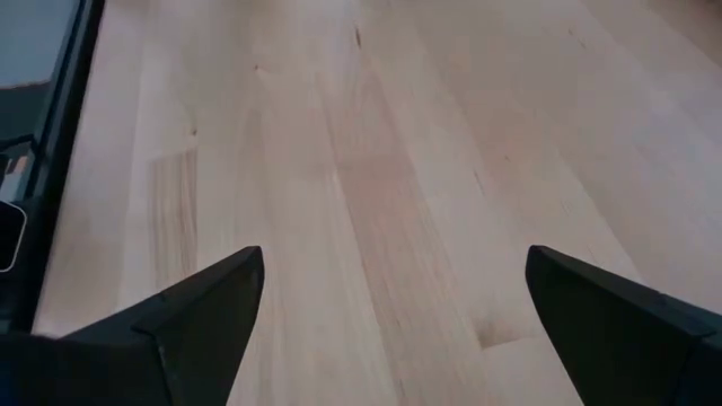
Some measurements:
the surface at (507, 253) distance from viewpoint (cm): 20.6
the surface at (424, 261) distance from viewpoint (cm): 20.8
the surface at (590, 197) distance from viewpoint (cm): 21.9
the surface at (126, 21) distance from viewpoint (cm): 35.4
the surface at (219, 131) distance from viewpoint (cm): 27.0
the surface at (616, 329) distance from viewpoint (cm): 7.5
